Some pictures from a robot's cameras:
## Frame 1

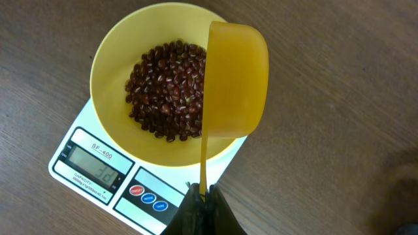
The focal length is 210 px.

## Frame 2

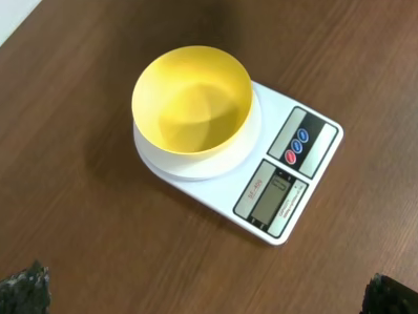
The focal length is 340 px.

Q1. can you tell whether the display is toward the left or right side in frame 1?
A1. left

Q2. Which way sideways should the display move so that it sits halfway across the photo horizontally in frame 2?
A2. left

